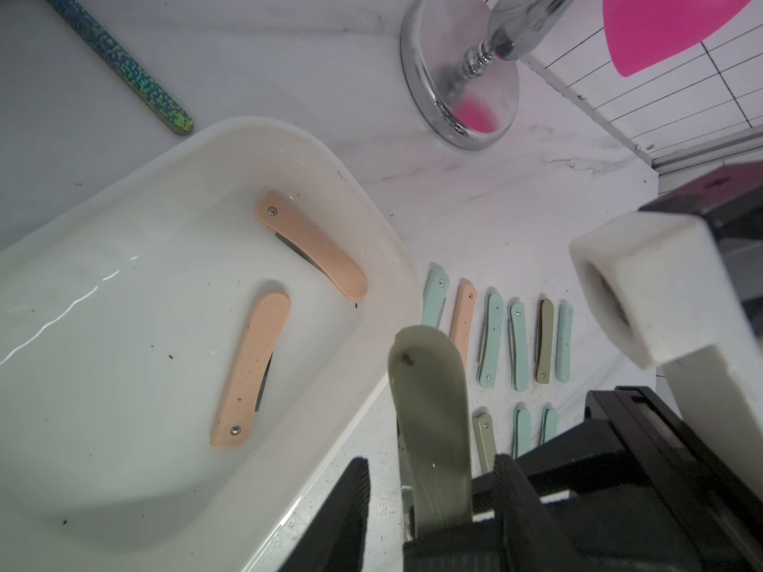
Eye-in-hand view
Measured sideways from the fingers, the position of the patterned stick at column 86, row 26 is 18 cm left.
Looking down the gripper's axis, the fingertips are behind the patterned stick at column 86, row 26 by 16 cm.
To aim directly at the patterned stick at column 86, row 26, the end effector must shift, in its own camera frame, up.
